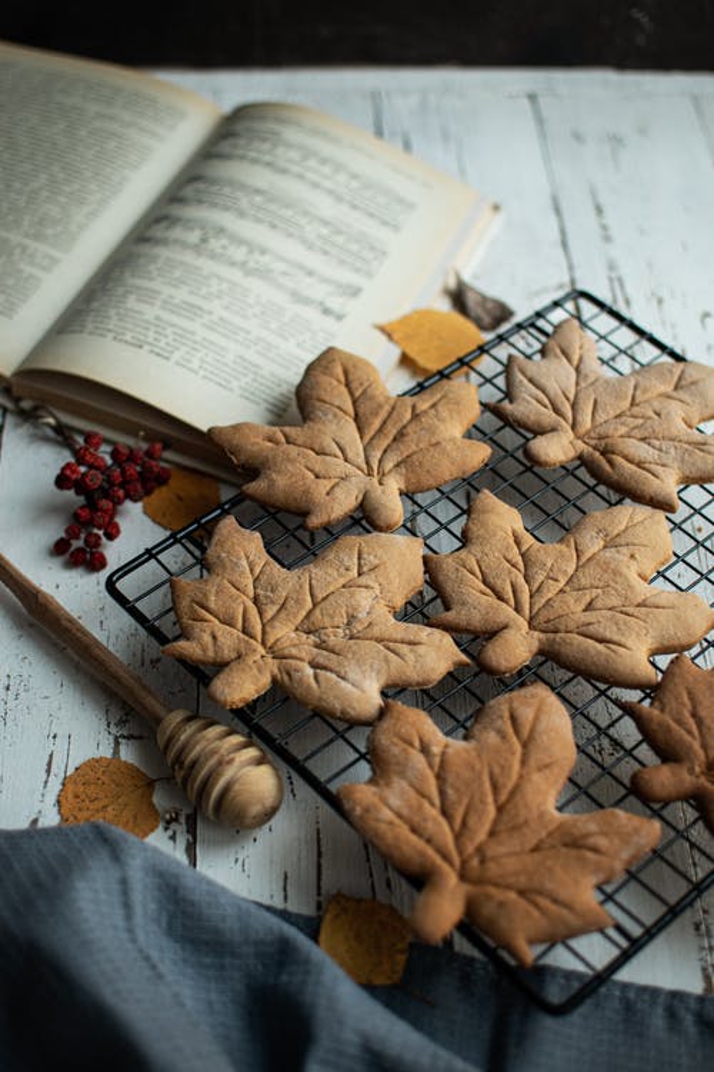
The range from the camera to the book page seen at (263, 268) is seventy-two centimetres.
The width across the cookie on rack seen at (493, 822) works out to nine centimetres.
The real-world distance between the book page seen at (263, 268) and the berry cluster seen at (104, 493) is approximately twelve centimetres.
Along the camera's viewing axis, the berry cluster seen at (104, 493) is sixty-six centimetres out.
